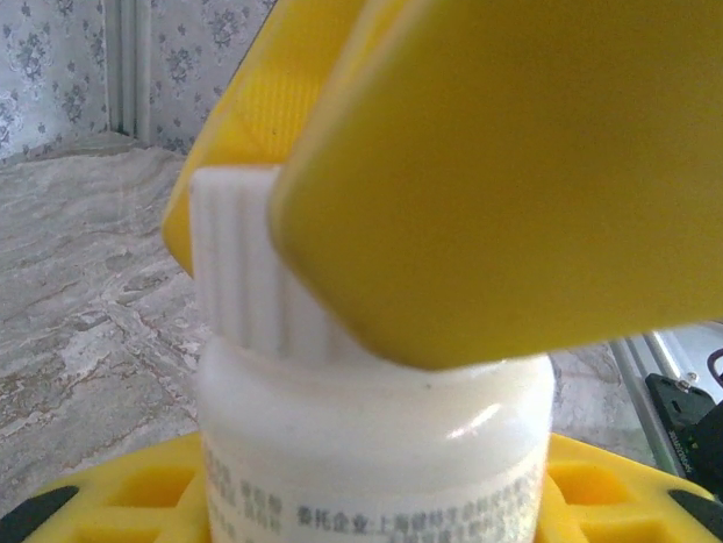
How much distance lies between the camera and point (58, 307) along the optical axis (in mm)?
357

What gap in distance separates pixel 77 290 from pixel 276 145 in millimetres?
386

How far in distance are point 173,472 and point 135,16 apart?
70.7 cm

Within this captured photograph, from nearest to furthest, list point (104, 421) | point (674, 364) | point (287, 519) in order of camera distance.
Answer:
point (287, 519) → point (104, 421) → point (674, 364)

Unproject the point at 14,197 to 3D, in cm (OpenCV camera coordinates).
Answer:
(-34.9, -7.5, 45.5)

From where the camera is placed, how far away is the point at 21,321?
337 mm

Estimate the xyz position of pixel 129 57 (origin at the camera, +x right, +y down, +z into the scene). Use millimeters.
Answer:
(-322, -297, 628)

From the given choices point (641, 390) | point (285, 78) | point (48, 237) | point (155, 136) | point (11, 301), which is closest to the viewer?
point (285, 78)

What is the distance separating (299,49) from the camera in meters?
0.07

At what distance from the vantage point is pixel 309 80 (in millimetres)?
68

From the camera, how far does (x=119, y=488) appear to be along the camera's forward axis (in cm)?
6.2

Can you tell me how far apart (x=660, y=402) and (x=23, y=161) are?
733mm

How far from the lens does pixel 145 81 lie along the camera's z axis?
0.66m

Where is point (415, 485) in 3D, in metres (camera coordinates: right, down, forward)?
(0.005, 0.020, 0.043)

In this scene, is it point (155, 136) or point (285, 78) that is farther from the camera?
point (155, 136)

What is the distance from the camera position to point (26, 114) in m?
0.52

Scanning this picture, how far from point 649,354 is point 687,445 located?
0.498 ft

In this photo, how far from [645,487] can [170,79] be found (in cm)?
73.7

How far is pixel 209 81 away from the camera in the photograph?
2.113 ft

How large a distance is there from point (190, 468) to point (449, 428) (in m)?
0.04

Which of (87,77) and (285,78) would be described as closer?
(285,78)

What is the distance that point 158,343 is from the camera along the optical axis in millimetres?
355

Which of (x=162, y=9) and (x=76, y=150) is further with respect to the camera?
(x=162, y=9)
